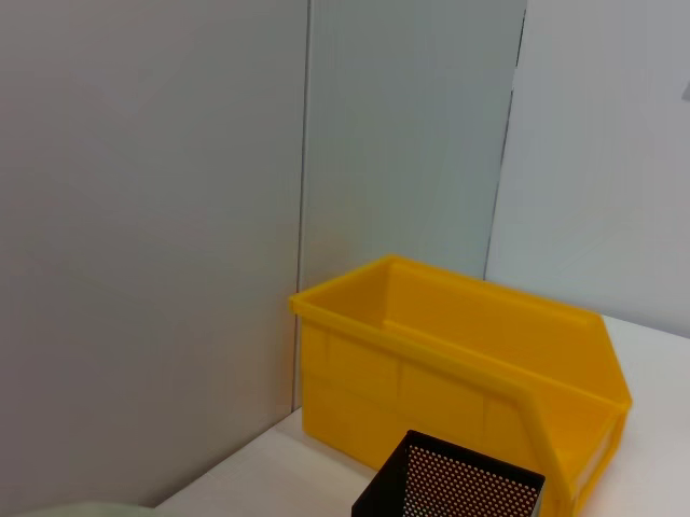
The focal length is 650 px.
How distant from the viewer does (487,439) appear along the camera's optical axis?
41.0cm

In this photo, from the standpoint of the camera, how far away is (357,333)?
0.45m

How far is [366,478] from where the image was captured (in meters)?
0.48

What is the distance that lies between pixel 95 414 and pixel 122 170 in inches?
5.60

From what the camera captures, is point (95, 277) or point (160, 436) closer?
point (95, 277)

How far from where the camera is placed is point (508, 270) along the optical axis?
0.85 m

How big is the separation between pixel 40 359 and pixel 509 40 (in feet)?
1.97

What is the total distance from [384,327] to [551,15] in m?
0.42

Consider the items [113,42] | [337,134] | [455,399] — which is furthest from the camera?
[337,134]

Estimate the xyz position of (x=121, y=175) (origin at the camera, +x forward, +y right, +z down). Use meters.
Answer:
(0.355, -0.116, -0.047)

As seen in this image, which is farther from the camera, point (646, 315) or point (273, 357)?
point (646, 315)

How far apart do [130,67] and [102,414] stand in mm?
198

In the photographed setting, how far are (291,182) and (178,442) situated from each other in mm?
197

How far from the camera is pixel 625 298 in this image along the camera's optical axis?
779 mm

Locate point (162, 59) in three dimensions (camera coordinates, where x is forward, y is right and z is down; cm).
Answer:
(35.8, -9.5, -10.9)

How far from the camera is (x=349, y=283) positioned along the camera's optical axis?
1.716ft

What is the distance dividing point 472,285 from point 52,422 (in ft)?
1.06

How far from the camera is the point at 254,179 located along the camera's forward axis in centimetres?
44.3

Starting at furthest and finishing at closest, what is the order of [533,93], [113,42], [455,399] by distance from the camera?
[533,93] > [455,399] > [113,42]

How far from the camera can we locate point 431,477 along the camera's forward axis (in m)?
0.35

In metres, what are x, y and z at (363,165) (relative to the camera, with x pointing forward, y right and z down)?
(0.551, 0.022, -0.081)

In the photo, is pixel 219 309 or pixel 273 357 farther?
pixel 273 357

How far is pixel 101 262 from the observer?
0.36 m
